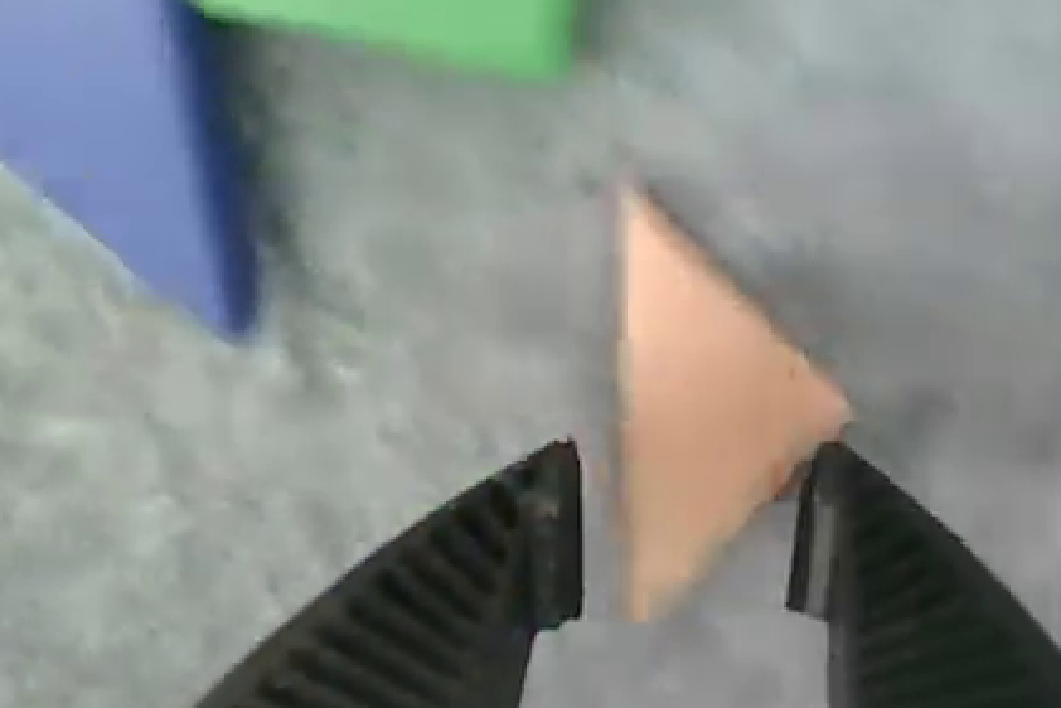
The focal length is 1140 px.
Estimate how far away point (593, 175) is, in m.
0.120
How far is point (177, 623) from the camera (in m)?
0.152
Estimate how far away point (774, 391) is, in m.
0.123
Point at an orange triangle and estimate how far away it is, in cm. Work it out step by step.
Pixel: (724, 401)
Edge pixels: (624, 406), (843, 397)
Size in pixels = √((843 − 624)² + (406 − 397)²) = 219 px
True size ≈ 2.4 cm
Distance from the camera = focal length × true size / size in pixels = 1140 × 2.4 / 219 = 12.5 cm
